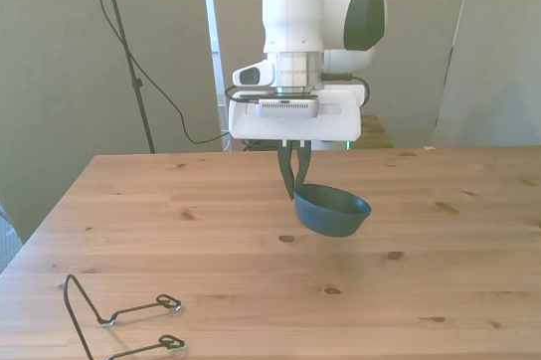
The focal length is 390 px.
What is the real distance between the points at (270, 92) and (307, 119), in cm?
6.7
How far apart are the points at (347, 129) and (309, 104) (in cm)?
6.5
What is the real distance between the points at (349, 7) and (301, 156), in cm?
22.5
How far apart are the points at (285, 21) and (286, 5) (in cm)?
1.9
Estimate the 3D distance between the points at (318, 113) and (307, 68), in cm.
6.7
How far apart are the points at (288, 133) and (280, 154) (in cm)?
3.7
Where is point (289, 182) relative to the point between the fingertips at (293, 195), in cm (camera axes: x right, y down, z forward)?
-0.7, -2.1, -1.6
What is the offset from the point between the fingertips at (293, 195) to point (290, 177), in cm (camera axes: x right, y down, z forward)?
-0.6, -2.8, -1.9
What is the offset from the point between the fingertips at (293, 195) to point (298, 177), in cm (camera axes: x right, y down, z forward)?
0.6, -2.8, -2.2
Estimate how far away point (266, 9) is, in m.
0.521
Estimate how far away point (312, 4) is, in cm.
50.7
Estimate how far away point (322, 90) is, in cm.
54.7
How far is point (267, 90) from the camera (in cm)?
55.7
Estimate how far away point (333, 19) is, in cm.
57.0
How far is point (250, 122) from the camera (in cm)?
58.5
